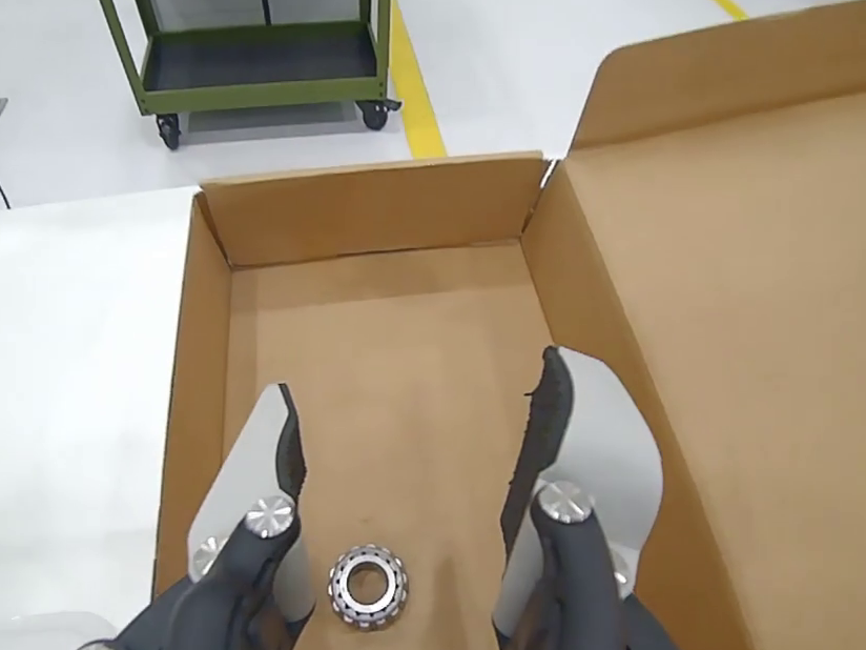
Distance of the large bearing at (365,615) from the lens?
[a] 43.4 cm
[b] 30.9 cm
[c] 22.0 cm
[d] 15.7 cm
[c]
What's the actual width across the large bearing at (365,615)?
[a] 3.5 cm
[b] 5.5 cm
[a]
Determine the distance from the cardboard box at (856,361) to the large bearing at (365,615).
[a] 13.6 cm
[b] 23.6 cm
[b]
